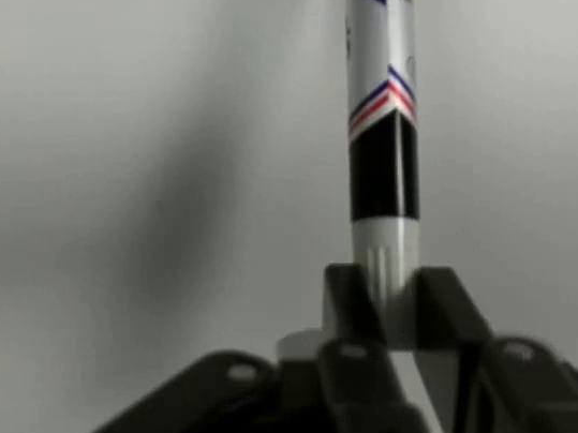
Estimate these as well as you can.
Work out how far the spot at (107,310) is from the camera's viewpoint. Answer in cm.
23.2 centimeters, roughly.
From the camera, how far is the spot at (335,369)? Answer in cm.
The camera is 12.4 centimeters from the spot at (335,369).
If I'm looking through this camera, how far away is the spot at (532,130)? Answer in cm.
The camera is 22.5 centimeters from the spot at (532,130).
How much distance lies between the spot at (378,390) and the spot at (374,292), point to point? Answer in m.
I'd say 0.053 meters.
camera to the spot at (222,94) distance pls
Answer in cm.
That's 22.0 centimeters.
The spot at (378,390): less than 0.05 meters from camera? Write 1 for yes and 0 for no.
0
